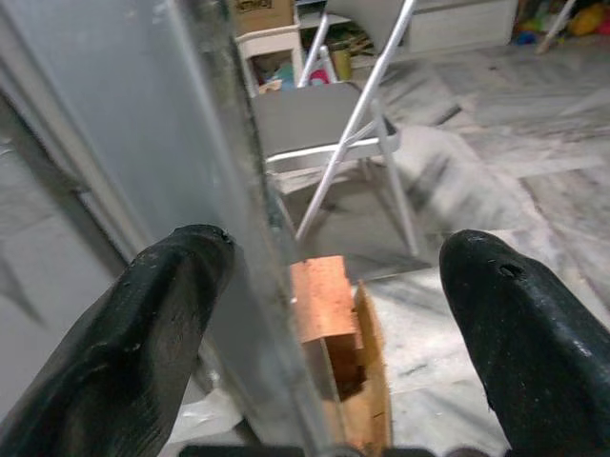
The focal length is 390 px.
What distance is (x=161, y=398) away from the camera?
0.07 meters

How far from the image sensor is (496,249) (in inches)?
3.31

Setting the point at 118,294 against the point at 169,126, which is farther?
the point at 169,126

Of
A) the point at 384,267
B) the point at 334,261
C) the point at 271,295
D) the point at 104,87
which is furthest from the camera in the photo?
the point at 384,267

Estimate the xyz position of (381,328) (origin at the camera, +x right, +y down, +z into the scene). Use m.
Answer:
(0.177, 0.242, 0.942)

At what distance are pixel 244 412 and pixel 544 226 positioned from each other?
1.19 meters

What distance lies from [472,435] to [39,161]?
2.864 feet

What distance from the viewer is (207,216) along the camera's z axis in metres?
0.10

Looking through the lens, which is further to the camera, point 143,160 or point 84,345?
point 143,160

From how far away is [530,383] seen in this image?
0.07 m

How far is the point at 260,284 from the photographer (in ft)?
0.39

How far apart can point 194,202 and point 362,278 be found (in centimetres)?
98.8

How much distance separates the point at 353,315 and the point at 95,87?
29.09 inches

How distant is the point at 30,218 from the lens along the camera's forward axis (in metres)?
0.10

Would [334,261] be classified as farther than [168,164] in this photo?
Yes

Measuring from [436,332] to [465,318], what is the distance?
894 mm

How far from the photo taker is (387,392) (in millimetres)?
779

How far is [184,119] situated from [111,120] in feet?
0.05

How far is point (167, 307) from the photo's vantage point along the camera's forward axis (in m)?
0.07

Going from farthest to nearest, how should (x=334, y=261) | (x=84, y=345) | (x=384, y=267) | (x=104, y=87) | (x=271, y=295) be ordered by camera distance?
(x=384, y=267)
(x=334, y=261)
(x=271, y=295)
(x=104, y=87)
(x=84, y=345)

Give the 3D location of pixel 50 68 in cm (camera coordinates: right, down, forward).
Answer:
(-5.3, -3.3, 7.9)

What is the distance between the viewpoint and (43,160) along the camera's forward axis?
89 mm

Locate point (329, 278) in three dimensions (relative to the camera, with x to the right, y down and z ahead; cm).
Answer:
(4.5, 10.7, 83.8)
